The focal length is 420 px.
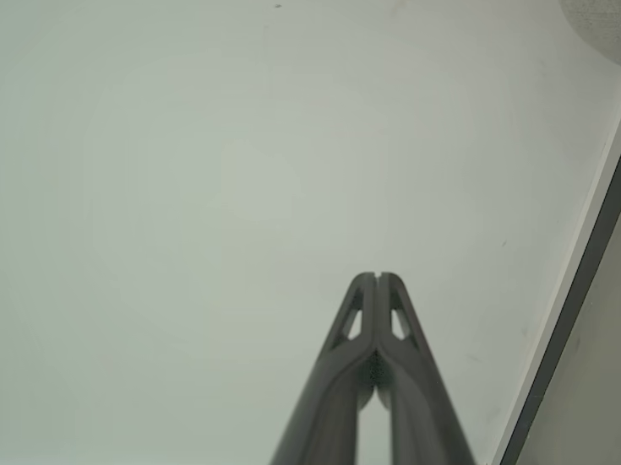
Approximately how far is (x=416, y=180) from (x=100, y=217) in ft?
1.690

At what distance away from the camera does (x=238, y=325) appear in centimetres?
82.3

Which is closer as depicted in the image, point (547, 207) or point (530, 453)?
point (547, 207)

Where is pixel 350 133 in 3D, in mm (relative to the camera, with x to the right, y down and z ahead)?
(60, -149, 636)

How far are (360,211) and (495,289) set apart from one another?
305mm

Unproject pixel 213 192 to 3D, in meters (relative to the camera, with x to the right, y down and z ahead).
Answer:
(-0.152, -0.062, 0.702)

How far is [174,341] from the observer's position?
85.1 centimetres

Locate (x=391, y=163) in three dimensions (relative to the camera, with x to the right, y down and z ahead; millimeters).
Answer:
(126, -109, 649)

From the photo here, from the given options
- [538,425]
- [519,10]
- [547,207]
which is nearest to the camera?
[519,10]

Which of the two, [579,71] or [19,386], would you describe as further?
[19,386]

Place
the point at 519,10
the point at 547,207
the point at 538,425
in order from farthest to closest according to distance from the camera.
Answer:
the point at 538,425
the point at 547,207
the point at 519,10

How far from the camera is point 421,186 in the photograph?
66.1 centimetres

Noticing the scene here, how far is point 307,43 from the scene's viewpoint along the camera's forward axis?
0.586 meters

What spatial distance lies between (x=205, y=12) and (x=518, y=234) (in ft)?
1.906

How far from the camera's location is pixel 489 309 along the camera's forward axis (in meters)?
0.759

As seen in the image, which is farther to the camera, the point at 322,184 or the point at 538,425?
the point at 538,425

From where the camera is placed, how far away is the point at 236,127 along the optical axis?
65.0 cm

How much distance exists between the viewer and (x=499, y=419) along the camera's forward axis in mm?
895

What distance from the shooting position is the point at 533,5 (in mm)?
531

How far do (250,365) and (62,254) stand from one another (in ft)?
1.276

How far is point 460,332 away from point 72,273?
0.720m

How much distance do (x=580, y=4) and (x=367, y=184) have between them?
15.89 inches

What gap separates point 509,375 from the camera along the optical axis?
832mm
